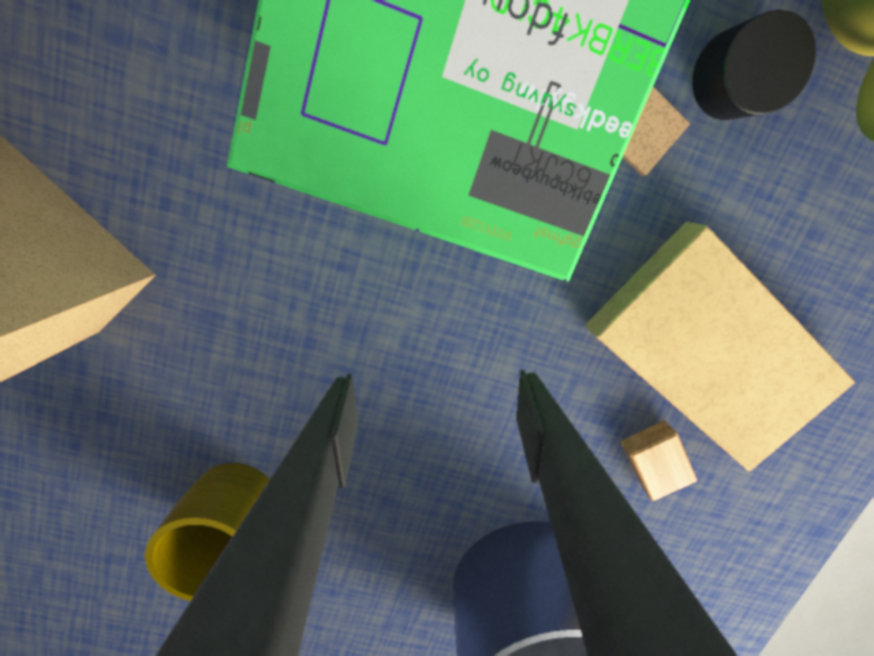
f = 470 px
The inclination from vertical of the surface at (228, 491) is 3°.
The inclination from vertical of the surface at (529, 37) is 90°.
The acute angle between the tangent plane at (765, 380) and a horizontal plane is 0°.
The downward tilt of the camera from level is 71°.
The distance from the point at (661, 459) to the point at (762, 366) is 7 cm.
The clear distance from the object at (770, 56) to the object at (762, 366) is 4 cm.
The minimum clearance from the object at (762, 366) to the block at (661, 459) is 1 cm.
